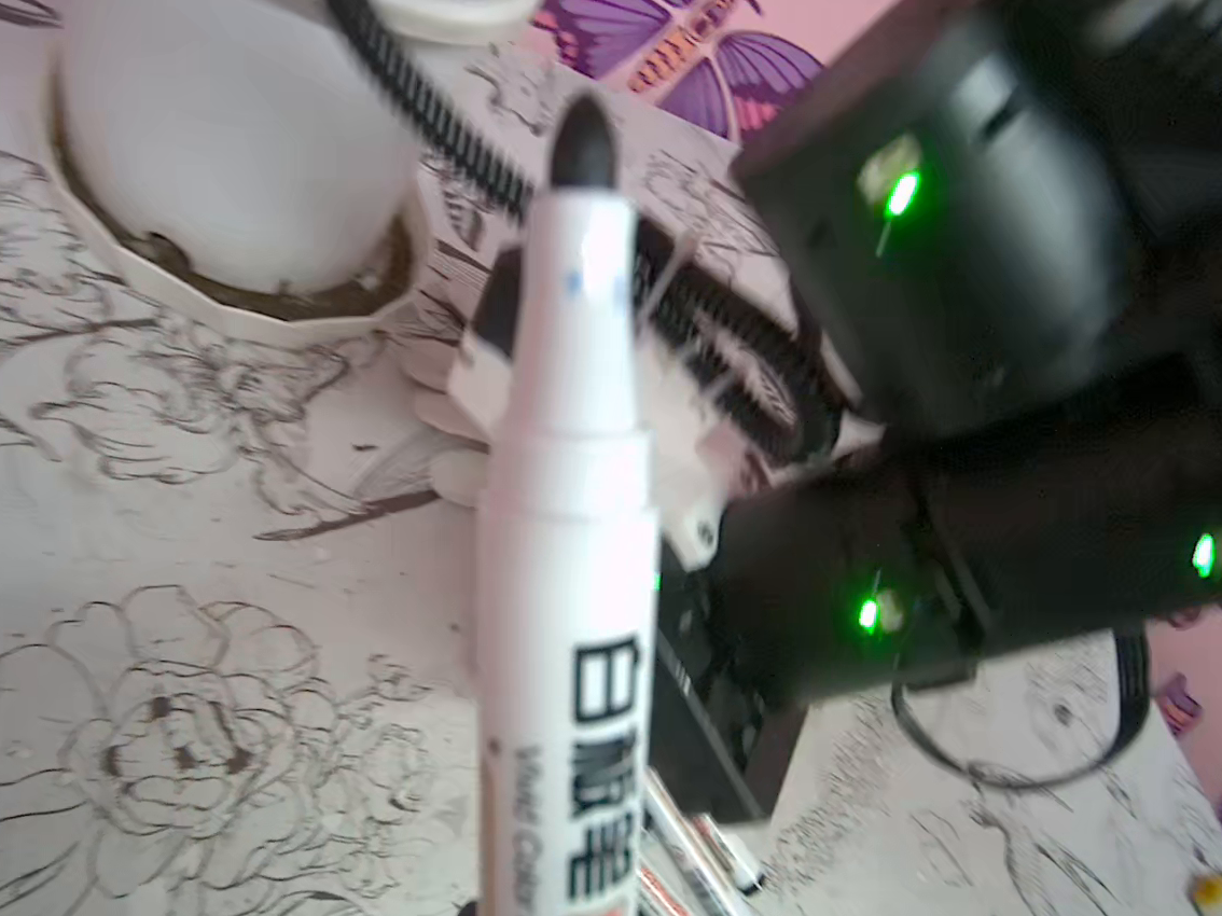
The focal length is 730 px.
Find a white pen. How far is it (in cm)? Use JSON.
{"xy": [564, 632], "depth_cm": 5.2}
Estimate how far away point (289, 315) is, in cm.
31.0
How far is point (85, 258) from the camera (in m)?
0.28
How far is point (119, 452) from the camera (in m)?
0.26
